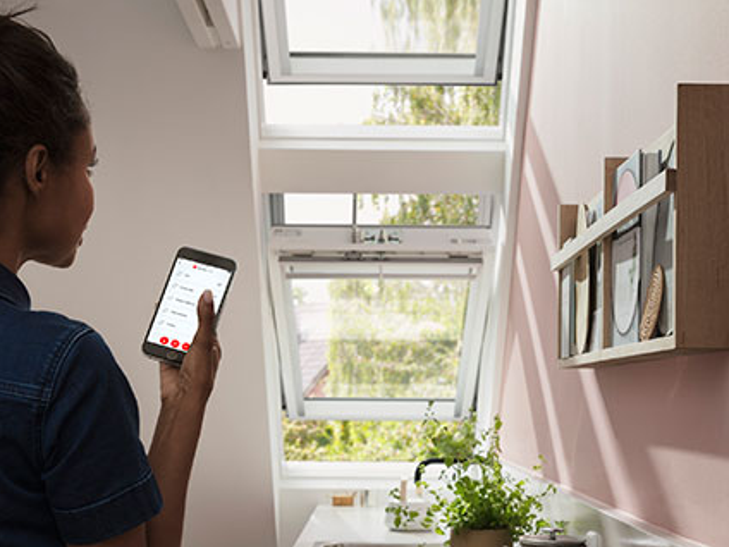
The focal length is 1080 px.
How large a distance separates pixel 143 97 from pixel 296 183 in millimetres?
626

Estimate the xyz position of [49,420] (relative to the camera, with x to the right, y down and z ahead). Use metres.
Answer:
(-0.24, 0.11, 0.83)

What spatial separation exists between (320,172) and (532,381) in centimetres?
96

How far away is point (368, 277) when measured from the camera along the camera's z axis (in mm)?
3993

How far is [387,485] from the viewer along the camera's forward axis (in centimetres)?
404

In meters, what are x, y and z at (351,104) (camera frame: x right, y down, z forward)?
(-0.04, -0.57, 3.61)

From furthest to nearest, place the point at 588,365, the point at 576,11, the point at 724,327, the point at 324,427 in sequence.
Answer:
the point at 324,427 > the point at 576,11 > the point at 588,365 > the point at 724,327

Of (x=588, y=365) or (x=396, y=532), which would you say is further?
(x=396, y=532)

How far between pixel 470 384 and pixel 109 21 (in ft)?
6.84

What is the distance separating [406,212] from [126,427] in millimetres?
3003

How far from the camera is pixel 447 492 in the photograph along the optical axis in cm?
389

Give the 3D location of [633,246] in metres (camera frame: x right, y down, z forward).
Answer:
(0.41, -0.04, 1.61)

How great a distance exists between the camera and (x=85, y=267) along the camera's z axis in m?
3.37

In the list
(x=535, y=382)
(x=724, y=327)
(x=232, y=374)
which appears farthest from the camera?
(x=232, y=374)

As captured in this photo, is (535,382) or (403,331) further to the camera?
(403,331)

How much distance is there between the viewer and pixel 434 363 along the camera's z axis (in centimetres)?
425

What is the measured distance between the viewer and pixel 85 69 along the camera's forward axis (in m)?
2.95

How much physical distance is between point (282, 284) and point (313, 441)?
0.83m

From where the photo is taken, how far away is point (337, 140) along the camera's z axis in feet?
11.3

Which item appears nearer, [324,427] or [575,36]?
[575,36]

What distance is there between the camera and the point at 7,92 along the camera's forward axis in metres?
0.88

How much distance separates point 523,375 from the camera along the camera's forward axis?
3197 mm

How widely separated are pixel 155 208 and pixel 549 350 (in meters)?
1.28
